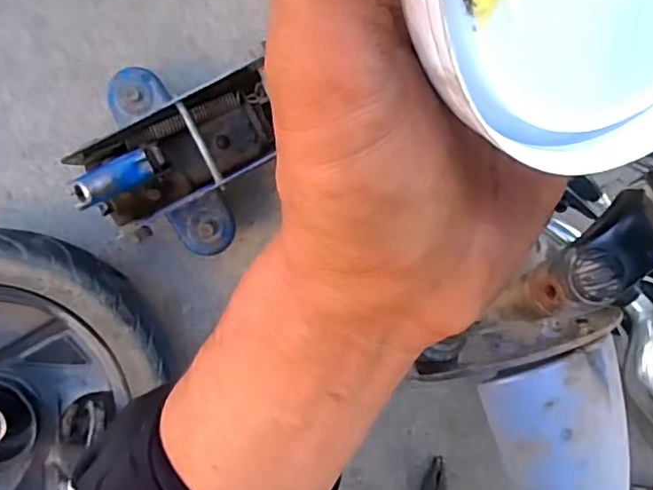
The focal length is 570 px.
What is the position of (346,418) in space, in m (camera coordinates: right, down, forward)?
(0.006, 0.051, 0.171)

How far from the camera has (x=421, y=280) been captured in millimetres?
137

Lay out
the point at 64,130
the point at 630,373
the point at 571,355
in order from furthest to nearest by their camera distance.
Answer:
the point at 64,130 > the point at 630,373 > the point at 571,355

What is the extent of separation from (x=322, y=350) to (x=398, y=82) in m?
0.076

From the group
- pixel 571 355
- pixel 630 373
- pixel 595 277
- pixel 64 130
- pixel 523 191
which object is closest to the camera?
pixel 523 191

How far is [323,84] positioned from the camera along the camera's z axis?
103mm

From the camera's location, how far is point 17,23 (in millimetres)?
554

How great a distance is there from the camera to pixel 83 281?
0.517 m

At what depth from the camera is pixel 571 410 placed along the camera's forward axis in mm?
353

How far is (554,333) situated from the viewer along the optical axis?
37.6 centimetres

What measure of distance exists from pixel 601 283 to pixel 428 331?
0.139m

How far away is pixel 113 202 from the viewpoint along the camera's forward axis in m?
0.507

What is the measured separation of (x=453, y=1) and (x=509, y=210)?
0.065 metres

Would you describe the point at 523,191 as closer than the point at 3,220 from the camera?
Yes

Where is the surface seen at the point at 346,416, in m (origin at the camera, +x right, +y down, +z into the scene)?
(0.006, 0.050, 0.171)

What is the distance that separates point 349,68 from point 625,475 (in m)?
0.385

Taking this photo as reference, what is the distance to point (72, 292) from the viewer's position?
1.693 feet

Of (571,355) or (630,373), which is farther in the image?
(630,373)

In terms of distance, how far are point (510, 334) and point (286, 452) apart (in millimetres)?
243

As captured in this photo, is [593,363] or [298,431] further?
[593,363]

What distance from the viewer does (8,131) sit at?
56.6 cm

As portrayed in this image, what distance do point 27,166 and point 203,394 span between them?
19.55 inches

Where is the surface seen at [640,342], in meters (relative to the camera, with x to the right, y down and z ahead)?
(0.286, 0.088, 0.531)
